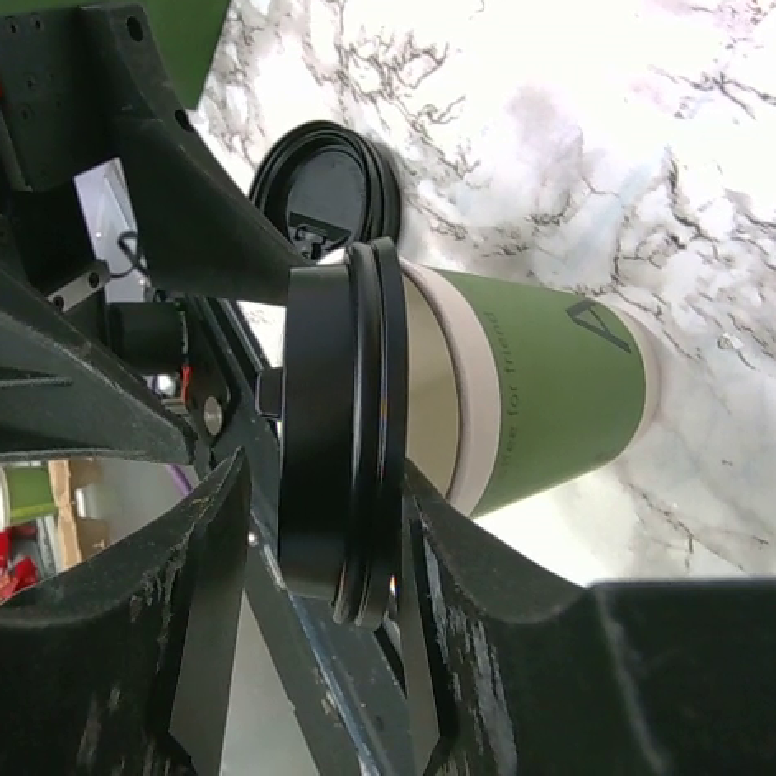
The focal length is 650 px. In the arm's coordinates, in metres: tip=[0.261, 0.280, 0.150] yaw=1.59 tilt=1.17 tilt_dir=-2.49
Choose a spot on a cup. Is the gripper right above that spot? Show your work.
Cup: at (532, 379)
Spot straight below the gripper: (633, 429)
Error right in the picture ~ 0.020 m (measured in the arm's xy plane; from this camera angle, the point appears left of the landing spot)
Error up in the picture ~ 0.020 m
Picture right, in the arm's axes = (cos(yaw), sin(yaw)) = (cos(1.59), sin(1.59)) = (-0.019, 1.000)
Picture up, in the arm's axes = (-sin(yaw), cos(yaw)) = (-1.000, -0.019)
Move = error right * picture right + error up * picture up = 0.020 * (-0.019, 1.000) + 0.020 * (-1.000, -0.019) = (-0.020, 0.020) m
Goal = tip + move = (0.261, 0.280) + (-0.020, 0.020) = (0.241, 0.300) m
Length of the move = sqrt((-0.020)**2 + 0.020**2) = 0.028 m
Lined up (within 0.02 m)? 0.028 >= 0.02, so no
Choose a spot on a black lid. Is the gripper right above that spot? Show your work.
Black lid: at (338, 388)
Spot straight below the gripper: (633, 429)
Error right in the picture ~ 0.017 m (measured in the arm's xy plane; from this camera angle, the point appears left of the landing spot)
Error up in the picture ~ 0.020 m
Picture right, in the arm's axes = (cos(yaw), sin(yaw)) = (cos(1.59), sin(1.59)) = (-0.019, 1.000)
Picture up, in the arm's axes = (-sin(yaw), cos(yaw)) = (-1.000, -0.019)
Move = error right * picture right + error up * picture up = 0.017 * (-0.019, 1.000) + 0.020 * (-1.000, -0.019) = (-0.020, 0.017) m
Goal = tip + move = (0.261, 0.280) + (-0.020, 0.017) = (0.241, 0.297) m
Length of the move = sqrt((-0.020)**2 + 0.017**2) = 0.026 m
Lined up (within 0.02 m)? 0.026 >= 0.02, so no
